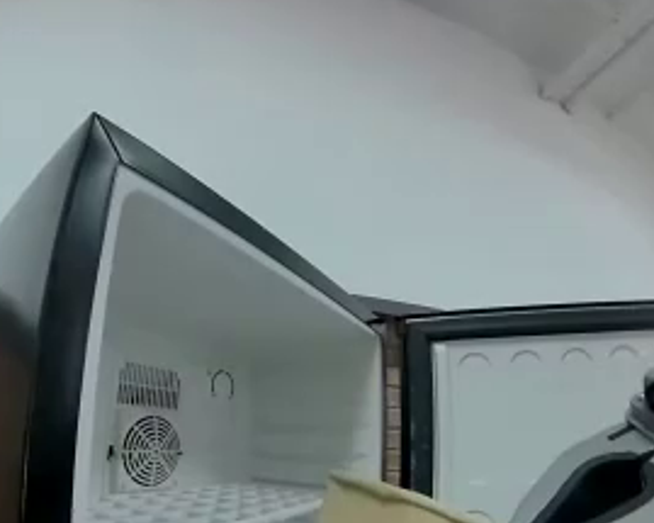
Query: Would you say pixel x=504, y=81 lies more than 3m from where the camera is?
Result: No.
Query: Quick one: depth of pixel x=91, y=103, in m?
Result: 0.870
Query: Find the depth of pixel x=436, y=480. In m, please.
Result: 0.366
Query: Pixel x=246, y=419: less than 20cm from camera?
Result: No.
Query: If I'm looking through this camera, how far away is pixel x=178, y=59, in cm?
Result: 104.5
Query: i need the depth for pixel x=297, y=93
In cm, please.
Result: 115.1
